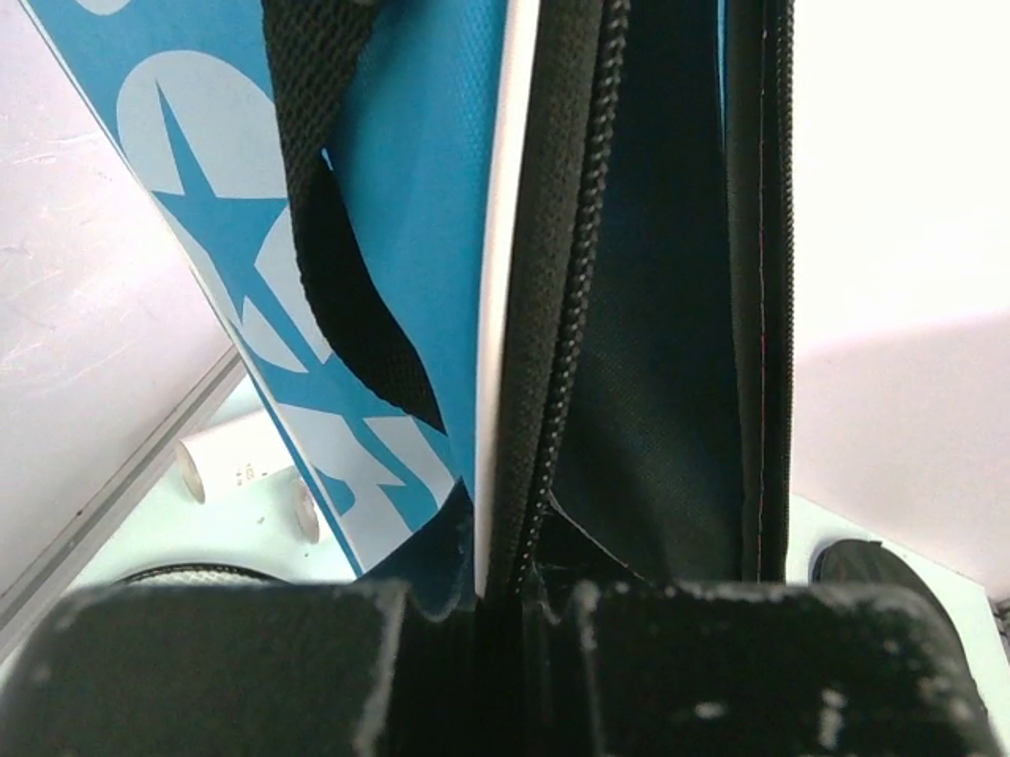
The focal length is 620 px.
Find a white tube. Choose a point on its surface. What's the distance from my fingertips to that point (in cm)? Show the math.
Where the fingertips would meet: pixel (496, 456), depth ~ 14.9 cm
White tube: pixel (229, 456), depth ~ 57.0 cm
Forward = object depth - fingertip depth = 57.0 - 14.9 = 42.1 cm
Right of the fingertips ~ -25.2 cm
Down from the fingertips ~ 5.0 cm
Distance = sqrt(forward**2 + right**2 + down**2) = sqrt(42.1**2 + (-25.2)**2 + 5.0**2) = 49.3 cm
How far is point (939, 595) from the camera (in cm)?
90.3
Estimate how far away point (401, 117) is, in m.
0.076
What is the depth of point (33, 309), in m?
0.398
